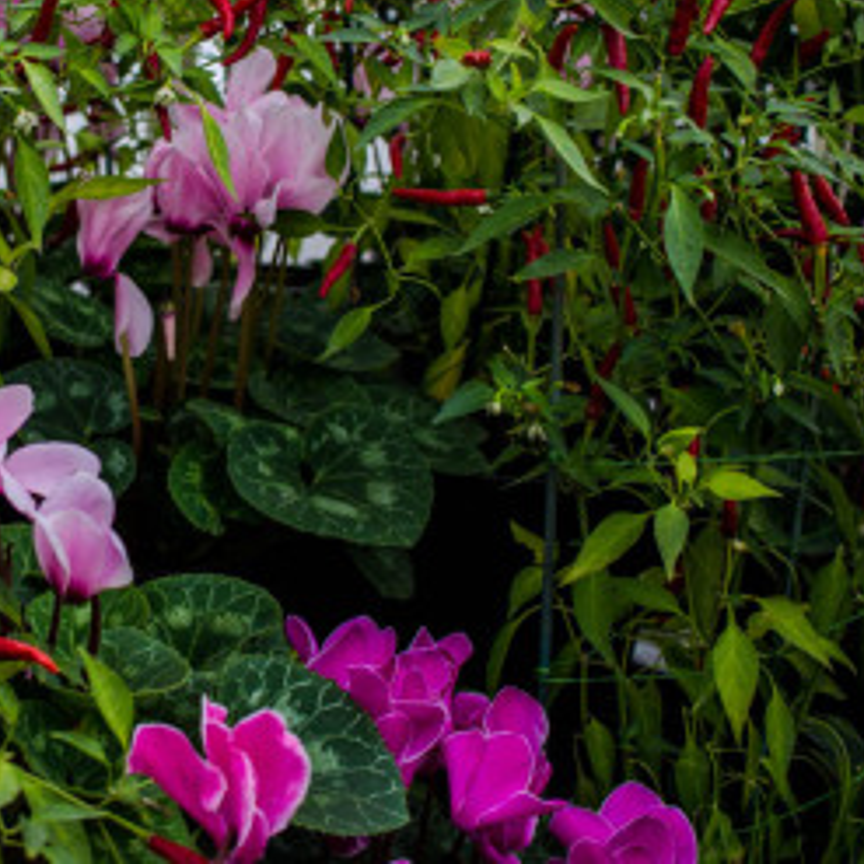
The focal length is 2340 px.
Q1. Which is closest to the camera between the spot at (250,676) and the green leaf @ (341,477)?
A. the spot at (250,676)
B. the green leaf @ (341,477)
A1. A. the spot at (250,676)

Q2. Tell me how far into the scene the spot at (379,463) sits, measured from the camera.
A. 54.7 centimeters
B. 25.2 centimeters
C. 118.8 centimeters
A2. C. 118.8 centimeters

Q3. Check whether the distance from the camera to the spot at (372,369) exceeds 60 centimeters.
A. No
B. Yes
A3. B. Yes

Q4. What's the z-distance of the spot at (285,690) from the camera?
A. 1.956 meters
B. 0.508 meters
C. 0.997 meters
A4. C. 0.997 meters

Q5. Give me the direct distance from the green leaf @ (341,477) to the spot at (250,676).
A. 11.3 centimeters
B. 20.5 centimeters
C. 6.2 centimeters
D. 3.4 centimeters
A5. B. 20.5 centimeters

